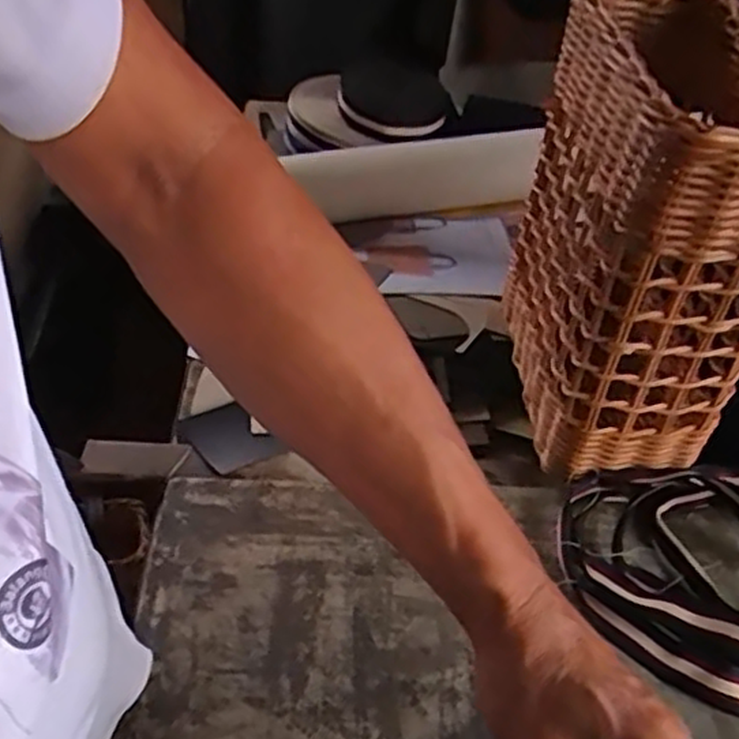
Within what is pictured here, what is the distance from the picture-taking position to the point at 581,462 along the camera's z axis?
611 mm

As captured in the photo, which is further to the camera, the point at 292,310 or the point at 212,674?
the point at 212,674

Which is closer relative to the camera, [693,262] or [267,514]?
[693,262]

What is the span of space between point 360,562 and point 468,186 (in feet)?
1.90

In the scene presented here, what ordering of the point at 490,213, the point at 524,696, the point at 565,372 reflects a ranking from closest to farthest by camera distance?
the point at 524,696, the point at 565,372, the point at 490,213

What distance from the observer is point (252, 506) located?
60.5 centimetres

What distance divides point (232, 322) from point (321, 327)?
0.04 meters

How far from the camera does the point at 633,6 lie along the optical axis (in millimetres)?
695

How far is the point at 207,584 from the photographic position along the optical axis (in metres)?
0.55

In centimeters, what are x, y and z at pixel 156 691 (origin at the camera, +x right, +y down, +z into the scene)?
(-13.5, 20.4, 48.0)

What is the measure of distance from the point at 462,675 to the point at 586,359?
239 millimetres

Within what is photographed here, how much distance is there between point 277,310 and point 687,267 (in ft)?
0.99

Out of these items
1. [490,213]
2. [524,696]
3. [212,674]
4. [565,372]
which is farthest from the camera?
[490,213]

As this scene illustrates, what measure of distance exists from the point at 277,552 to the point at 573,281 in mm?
292

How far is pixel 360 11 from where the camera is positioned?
1.49 metres

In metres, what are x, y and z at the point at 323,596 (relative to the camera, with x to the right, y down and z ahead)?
(-0.032, 0.161, 0.543)

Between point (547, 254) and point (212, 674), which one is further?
point (547, 254)

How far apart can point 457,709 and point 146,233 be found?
0.35m

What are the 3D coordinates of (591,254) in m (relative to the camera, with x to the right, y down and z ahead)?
(0.152, -0.077, 0.552)

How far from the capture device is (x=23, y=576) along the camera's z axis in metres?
0.26

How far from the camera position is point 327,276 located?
31.8cm

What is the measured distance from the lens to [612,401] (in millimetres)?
574

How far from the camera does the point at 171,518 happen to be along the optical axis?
1.947ft
